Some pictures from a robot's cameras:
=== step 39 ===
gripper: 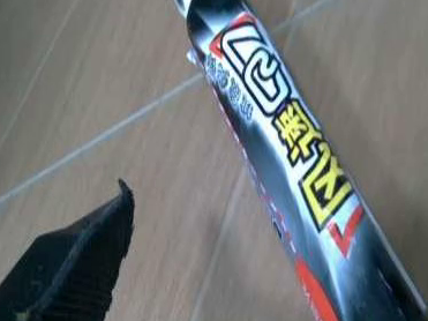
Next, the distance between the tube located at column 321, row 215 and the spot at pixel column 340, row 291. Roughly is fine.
Roughly 2 cm.

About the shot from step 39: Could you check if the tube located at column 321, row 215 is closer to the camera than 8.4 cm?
Nope.

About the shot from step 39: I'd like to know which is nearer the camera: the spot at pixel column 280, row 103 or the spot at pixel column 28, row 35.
The spot at pixel column 280, row 103.

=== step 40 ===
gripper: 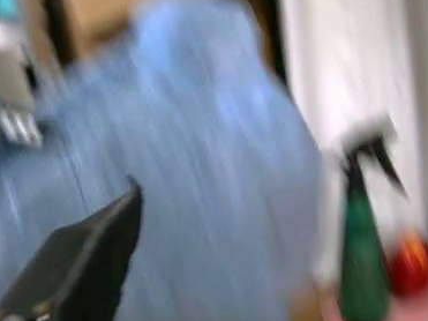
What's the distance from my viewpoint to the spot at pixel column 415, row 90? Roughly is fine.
Roughly 51 cm.

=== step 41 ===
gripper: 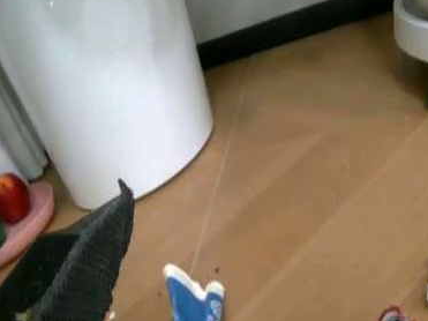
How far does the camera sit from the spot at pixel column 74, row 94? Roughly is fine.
Roughly 66 cm.

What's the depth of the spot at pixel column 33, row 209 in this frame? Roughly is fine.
Roughly 87 cm.

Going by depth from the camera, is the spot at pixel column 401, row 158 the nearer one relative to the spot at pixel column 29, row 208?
Yep.

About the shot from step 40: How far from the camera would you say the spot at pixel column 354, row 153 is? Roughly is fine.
Roughly 47 cm.

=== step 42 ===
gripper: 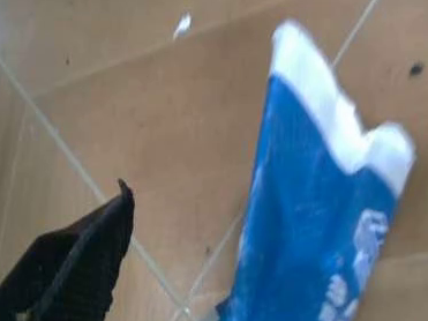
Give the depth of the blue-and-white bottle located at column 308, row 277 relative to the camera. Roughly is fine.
Roughly 13 cm.

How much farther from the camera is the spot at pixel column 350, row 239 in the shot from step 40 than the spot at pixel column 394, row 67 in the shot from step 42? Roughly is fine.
29 cm.

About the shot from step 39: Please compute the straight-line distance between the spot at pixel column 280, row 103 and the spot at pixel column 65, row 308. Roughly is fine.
Roughly 10 cm.

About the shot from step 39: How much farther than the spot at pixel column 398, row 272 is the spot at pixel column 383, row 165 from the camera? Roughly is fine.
Roughly 4 cm.

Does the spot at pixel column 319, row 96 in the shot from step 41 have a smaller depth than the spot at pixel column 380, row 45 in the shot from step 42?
Nope.

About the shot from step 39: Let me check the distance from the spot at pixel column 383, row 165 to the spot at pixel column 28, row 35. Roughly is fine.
Roughly 23 cm.

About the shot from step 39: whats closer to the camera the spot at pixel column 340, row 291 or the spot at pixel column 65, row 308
The spot at pixel column 65, row 308.

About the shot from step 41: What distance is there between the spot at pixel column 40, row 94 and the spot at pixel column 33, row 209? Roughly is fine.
Roughly 27 cm.

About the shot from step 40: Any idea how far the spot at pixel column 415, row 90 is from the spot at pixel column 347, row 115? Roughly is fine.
Roughly 10 cm.

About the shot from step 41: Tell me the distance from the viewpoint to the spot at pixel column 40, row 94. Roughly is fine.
Roughly 68 cm.

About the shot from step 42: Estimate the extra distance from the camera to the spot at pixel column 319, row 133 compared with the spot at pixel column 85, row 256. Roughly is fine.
Roughly 6 cm.

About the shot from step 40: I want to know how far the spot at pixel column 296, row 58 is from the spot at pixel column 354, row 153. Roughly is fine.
Roughly 15 cm.

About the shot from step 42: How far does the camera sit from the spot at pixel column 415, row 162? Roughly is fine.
Roughly 18 cm.

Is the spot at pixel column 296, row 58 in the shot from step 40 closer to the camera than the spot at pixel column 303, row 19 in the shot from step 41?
Yep.

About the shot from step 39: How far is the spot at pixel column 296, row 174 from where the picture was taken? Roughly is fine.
Roughly 14 cm.

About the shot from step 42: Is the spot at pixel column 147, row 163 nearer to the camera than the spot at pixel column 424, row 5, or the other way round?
The spot at pixel column 424, row 5.

